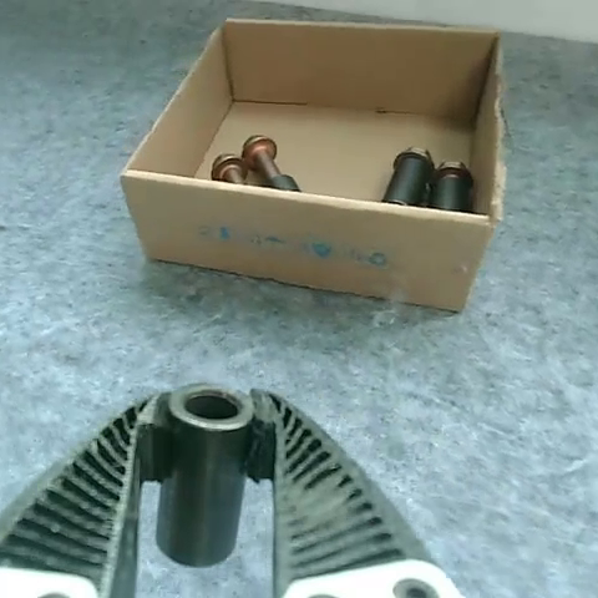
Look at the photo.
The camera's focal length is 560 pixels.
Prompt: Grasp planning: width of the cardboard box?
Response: 6.4 inches

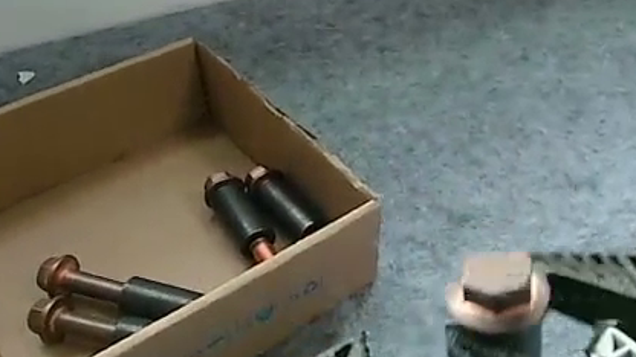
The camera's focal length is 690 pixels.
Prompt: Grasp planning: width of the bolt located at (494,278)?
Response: 0.6 inches

